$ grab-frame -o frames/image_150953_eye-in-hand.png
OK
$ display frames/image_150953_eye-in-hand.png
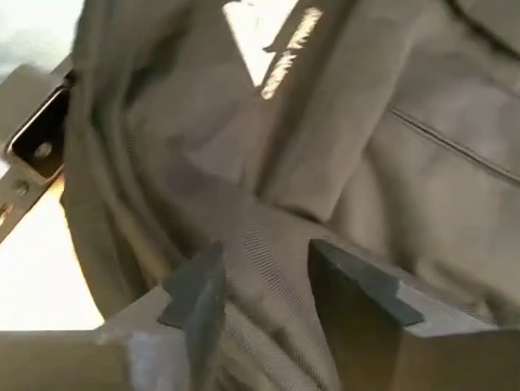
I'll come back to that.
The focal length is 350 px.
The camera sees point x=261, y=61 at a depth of 22.2 cm.
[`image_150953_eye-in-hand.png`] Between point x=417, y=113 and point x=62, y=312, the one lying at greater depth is point x=417, y=113.
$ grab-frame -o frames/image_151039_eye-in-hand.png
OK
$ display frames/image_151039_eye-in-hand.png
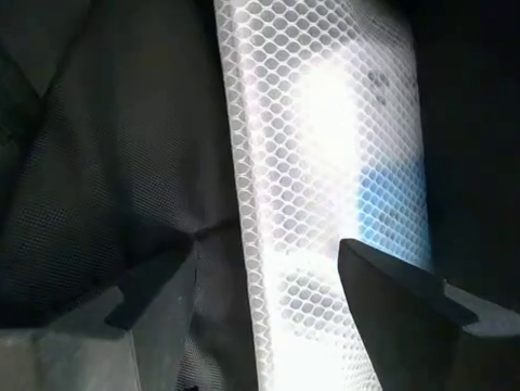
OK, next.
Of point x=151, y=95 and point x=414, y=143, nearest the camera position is point x=151, y=95.
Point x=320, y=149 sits 11.3 cm from the camera.
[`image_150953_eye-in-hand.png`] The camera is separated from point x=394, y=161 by 23.9 cm.
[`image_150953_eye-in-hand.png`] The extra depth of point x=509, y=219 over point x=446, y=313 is 18.2 cm.
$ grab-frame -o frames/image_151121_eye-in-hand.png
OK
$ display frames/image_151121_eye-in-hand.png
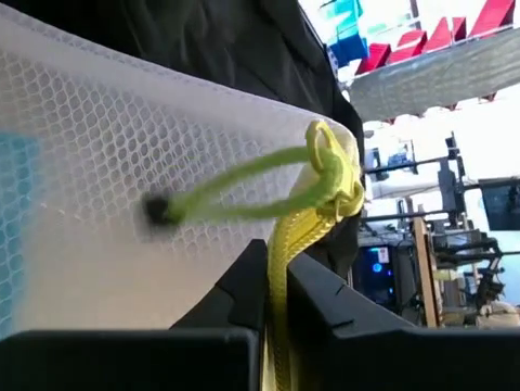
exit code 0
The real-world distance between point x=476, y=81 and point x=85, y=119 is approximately 387.2 cm.
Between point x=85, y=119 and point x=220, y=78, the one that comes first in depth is point x=85, y=119.
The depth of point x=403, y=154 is 382.9 cm.
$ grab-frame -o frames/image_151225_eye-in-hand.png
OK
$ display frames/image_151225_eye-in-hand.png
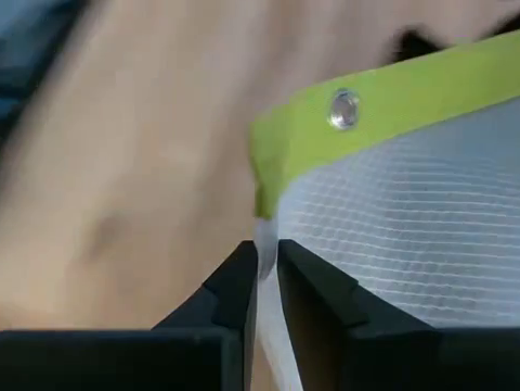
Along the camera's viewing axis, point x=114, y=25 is 21.0 cm out.
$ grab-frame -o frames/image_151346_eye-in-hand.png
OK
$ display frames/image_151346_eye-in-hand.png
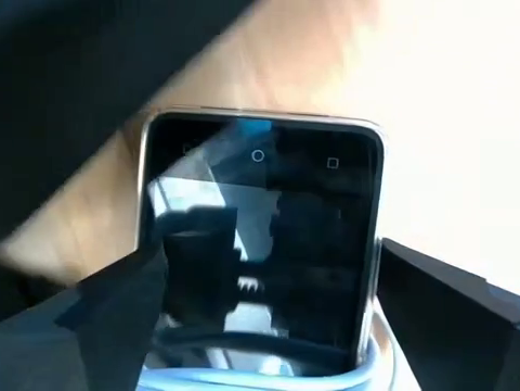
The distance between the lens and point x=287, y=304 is 10.4 cm.
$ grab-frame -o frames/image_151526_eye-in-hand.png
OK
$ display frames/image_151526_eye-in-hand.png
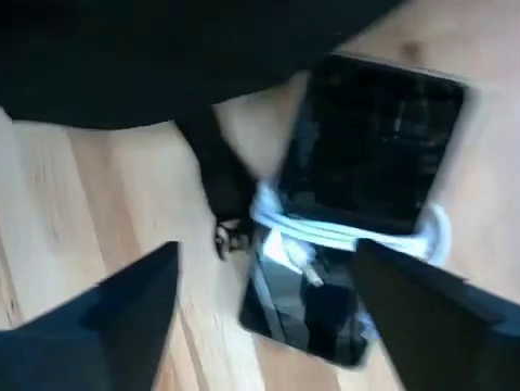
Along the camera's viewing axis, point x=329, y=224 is 17.8 cm out.
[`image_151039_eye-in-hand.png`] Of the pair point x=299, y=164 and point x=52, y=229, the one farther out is point x=299, y=164.
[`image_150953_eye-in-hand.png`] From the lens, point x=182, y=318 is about 6.0 cm away.
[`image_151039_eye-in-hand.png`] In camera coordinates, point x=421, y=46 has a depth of 13.2 cm.
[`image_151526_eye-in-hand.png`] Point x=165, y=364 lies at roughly 22.4 cm from the camera.
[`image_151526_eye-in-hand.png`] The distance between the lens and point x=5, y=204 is 23.3 cm.
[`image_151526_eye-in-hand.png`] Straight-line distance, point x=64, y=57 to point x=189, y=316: 17.4 cm.
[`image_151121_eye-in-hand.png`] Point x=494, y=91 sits 338.3 cm from the camera.
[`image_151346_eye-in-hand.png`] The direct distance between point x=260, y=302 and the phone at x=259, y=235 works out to 2.0 cm.
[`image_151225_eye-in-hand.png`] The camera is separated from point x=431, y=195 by 15.3 cm.
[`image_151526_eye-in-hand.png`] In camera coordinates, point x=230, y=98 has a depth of 19.0 cm.
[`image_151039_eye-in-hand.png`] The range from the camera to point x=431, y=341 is 6.6 cm.
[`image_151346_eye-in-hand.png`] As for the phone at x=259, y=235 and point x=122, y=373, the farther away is the phone at x=259, y=235.
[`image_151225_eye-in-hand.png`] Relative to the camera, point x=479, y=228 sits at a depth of 15.1 cm.
